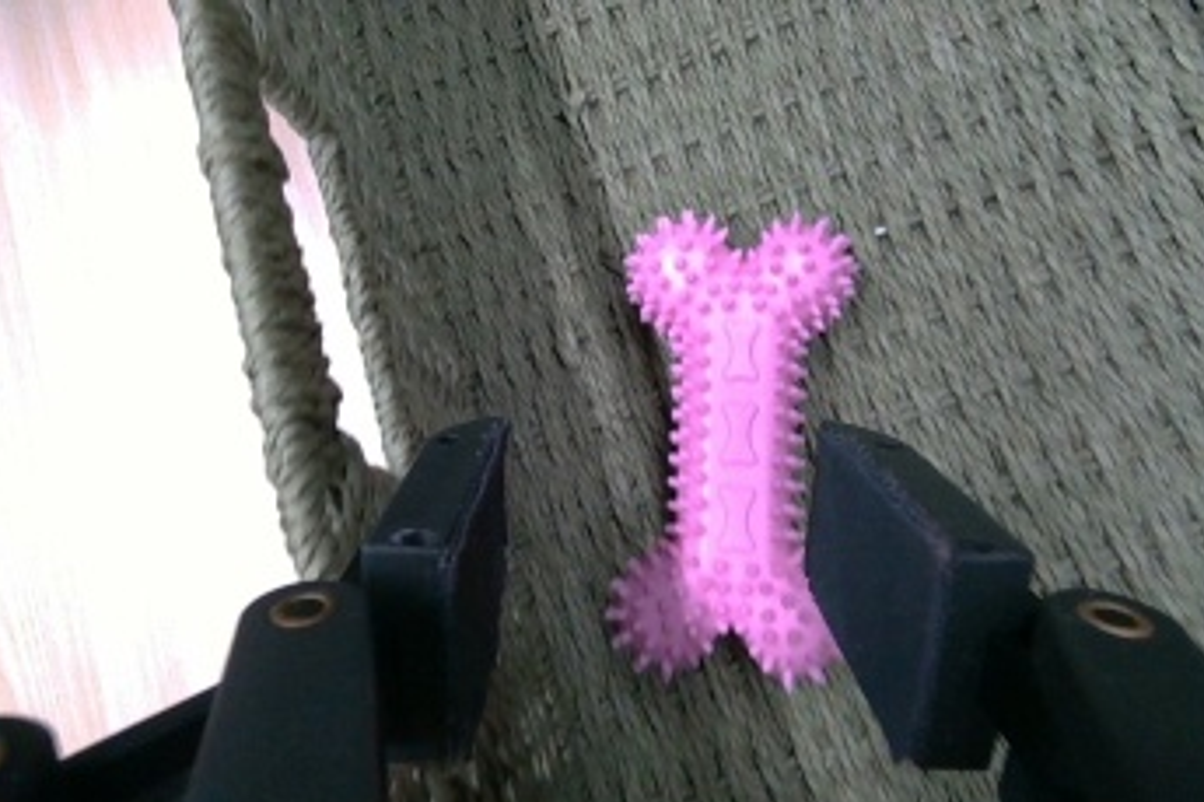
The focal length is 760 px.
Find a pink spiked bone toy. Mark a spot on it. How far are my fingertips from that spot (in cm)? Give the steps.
Where the fingertips would meet: pixel (643, 464), depth ≈ 11.2 cm
Pink spiked bone toy: pixel (736, 306), depth ≈ 18.9 cm
Ahead = object depth - fingertip depth = 18.9 - 11.2 = 7.7 cm
Right of the fingertips ≈ 2.9 cm
Down from the fingertips ≈ -3.5 cm
Total distance = sqrt(ahead^2 + right^2 + down^2) = sqrt(7.7^2 + 2.9^2 + (-3.5)^2) = 8.9 cm
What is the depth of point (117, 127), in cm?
27.0
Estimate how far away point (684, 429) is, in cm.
19.0
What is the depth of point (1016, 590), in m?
0.070
